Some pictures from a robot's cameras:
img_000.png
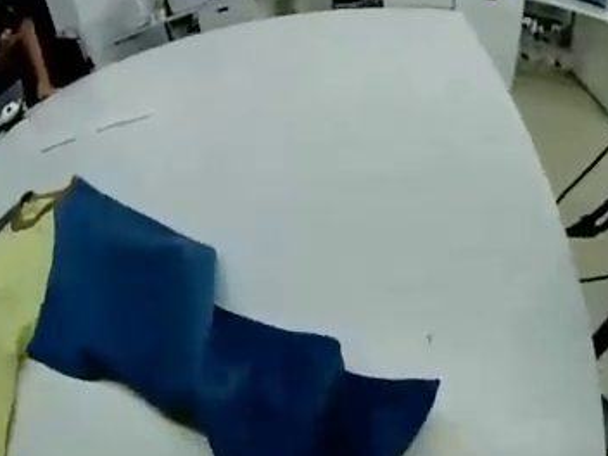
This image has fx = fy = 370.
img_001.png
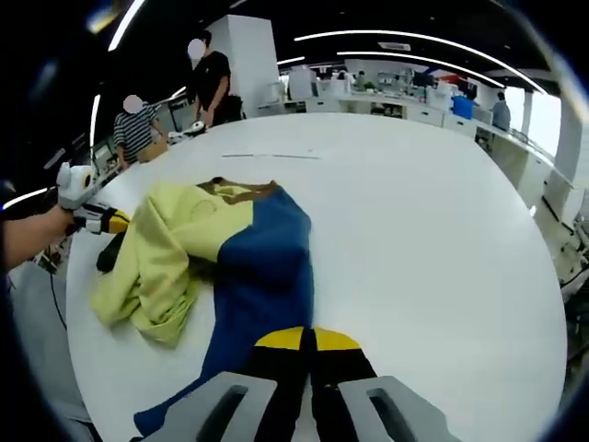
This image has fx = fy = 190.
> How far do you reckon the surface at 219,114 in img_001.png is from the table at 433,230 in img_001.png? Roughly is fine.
roughly 142 cm
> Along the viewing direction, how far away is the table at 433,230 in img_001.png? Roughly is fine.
It's roughly 18 cm from the lens.
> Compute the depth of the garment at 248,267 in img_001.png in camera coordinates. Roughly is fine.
It's roughly 14 cm from the lens.
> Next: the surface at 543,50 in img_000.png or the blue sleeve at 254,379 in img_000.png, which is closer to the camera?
It's the blue sleeve at 254,379 in img_000.png.
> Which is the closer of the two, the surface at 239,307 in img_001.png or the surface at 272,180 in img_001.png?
The surface at 239,307 in img_001.png is nearer.
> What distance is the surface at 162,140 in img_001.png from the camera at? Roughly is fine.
Maybe 87 cm.
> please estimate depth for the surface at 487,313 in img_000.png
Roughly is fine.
About 16 cm from the camera.
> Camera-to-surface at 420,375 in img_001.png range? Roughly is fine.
Its depth is about 9 cm.
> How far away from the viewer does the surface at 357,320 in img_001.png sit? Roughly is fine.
13 cm from the camera.
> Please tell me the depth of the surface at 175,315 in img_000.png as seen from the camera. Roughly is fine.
Estimated at 19 cm.
